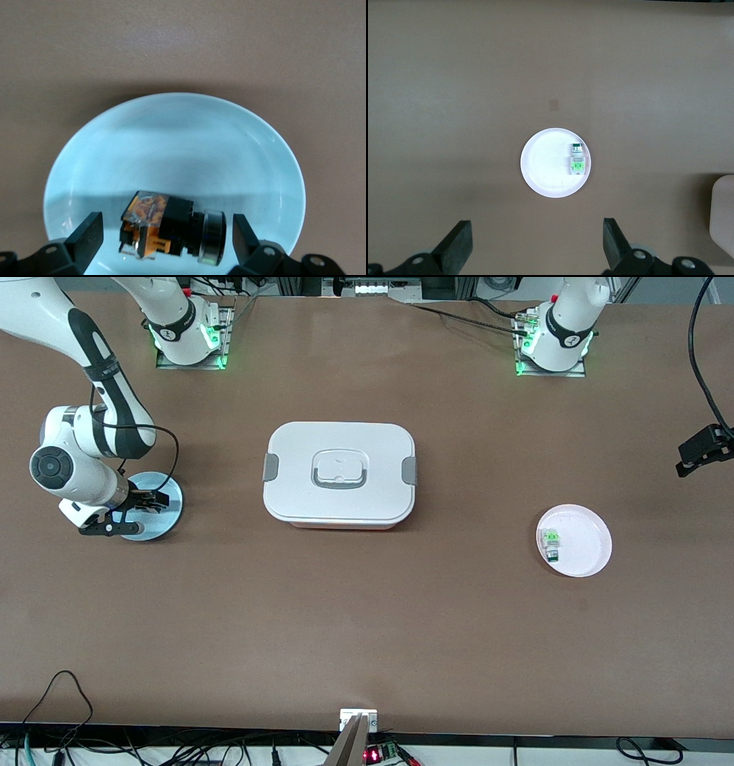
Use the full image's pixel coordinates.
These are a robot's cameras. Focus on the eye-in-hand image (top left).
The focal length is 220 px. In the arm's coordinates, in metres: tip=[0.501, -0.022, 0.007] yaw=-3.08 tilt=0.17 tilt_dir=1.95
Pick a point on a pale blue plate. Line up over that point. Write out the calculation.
Pale blue plate: pixel (171, 143)
Spot straight below the gripper: (169, 218)
Offset right in the picture ≈ 0.002 m
Offset up in the picture ≈ 0.056 m
Picture right, in the arm's axes = (cos(yaw), sin(yaw)) = (cos(-3.08), sin(-3.08)) = (-0.998, -0.062)
Picture up, in the arm's axes = (-sin(yaw), cos(yaw)) = (0.062, -0.998)
Move = offset right × picture right + offset up × picture up = 0.002 × (-0.998, -0.062) + 0.056 × (0.062, -0.998) = (0.001, -0.056) m
New position = tip + move = (0.501, -0.022) + (0.001, -0.056) = (0.502, -0.078) m
Distance to move = √(0.001² + (-0.056)²) = 0.056 m
Lined up before moving (within 0.02 m)? 0.056 ≥ 0.02, so no
